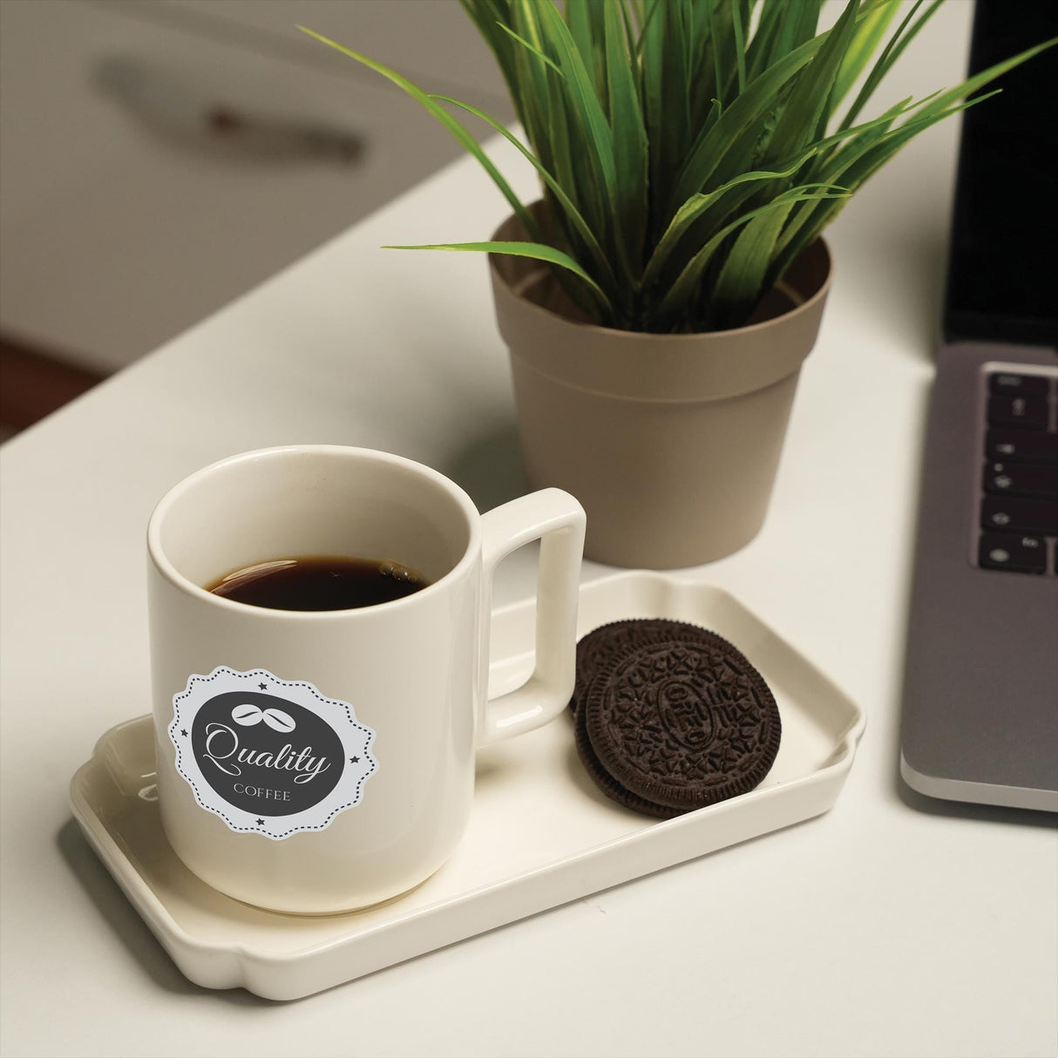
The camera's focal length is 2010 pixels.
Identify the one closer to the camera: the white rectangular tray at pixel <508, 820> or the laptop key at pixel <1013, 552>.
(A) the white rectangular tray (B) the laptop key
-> (A) the white rectangular tray
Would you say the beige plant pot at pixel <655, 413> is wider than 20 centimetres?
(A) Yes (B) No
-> (B) No
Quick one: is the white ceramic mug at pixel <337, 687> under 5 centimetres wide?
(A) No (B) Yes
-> (A) No
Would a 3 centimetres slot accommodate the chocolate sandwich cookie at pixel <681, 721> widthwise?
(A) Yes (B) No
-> (B) No
